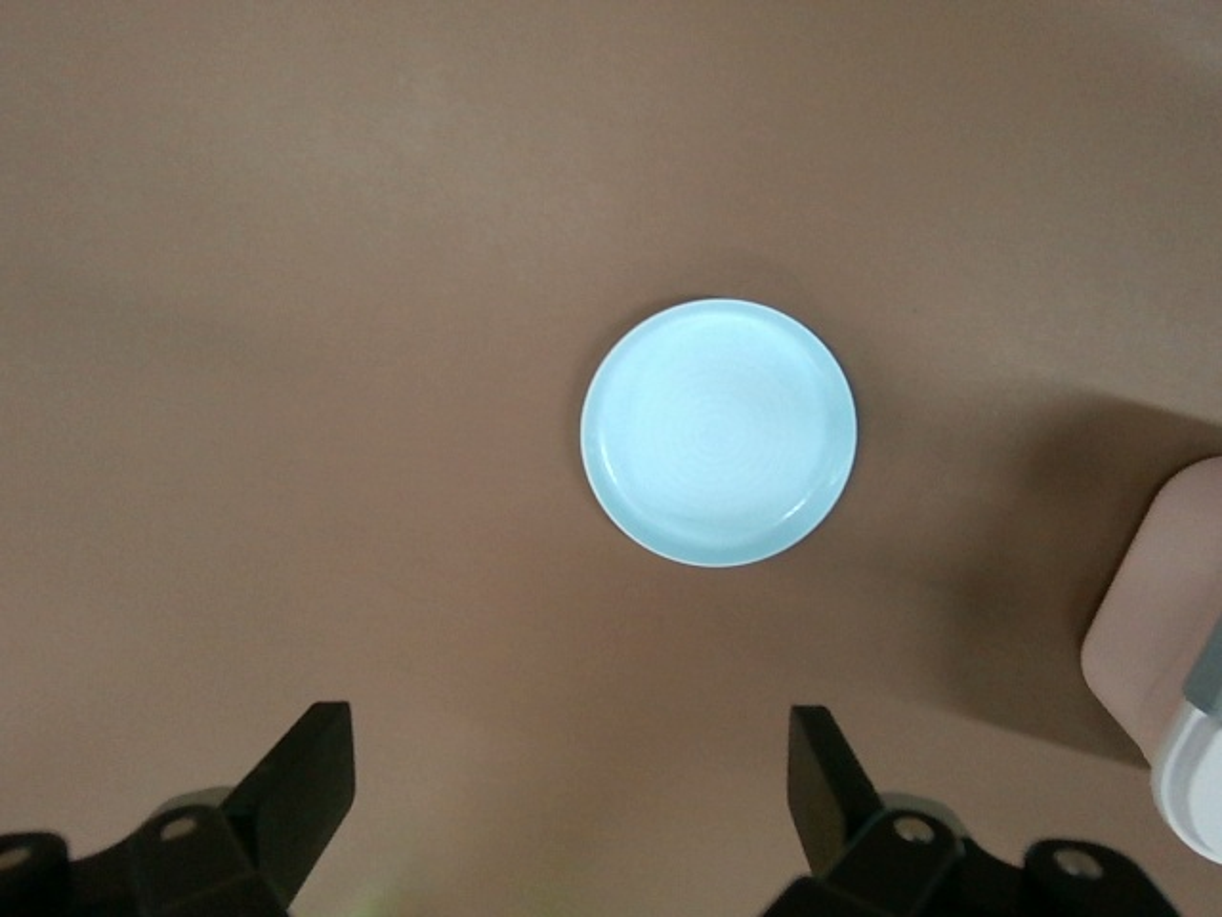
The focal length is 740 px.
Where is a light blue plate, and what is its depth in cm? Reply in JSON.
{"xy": [718, 419], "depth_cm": 51.3}
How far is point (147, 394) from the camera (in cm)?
54.4
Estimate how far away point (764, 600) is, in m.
0.55
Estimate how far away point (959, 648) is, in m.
0.55
